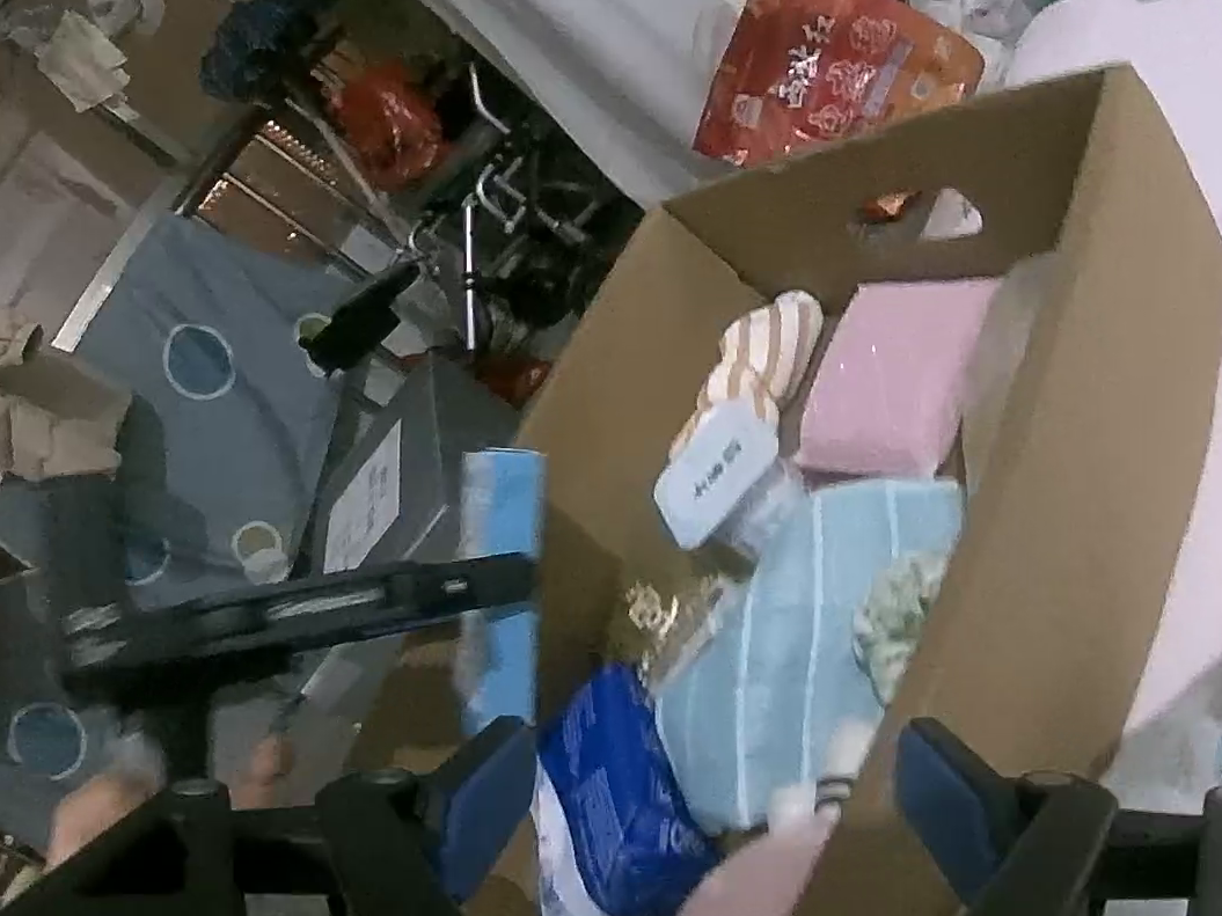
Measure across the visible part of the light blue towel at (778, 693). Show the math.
Physical size ≈ 18.5 cm
Endpoints: (692, 813), (934, 480)
Size in the image = √((934 - 692)² + (813 - 480)²) = 412 px
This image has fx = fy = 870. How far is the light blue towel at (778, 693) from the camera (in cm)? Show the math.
Distance from the camera = focal length × physical size / size in the image = 870 × 18.5 / 412 = 39.1 cm
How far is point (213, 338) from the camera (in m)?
2.27
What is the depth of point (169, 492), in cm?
222.1
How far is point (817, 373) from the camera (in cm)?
51.2
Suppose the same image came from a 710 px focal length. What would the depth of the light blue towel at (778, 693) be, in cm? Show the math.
Distance from the camera = focal length × physical size / size in the image = 710 × 18.5 / 412 = 31.9 cm
